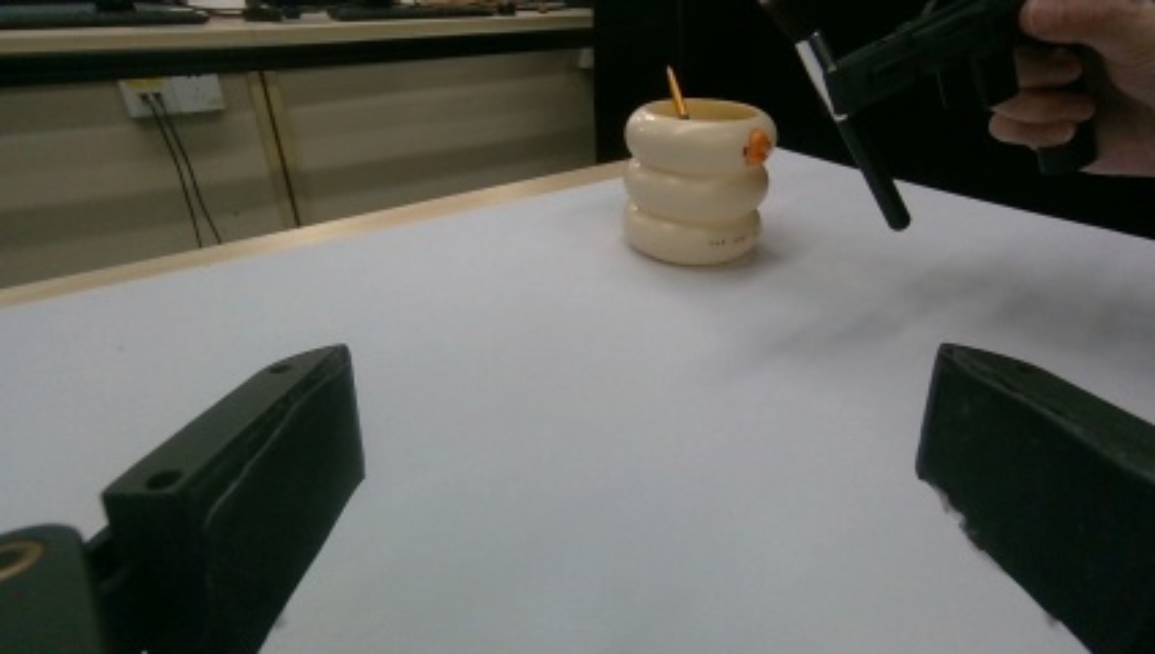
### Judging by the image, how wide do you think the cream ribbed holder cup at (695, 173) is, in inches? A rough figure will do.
4 in

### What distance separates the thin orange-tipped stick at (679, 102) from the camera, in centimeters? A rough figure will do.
43 cm

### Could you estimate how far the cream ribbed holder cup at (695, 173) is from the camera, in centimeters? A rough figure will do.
38 cm

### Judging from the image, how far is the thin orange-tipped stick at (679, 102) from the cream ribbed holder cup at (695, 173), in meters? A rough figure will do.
0.08 m

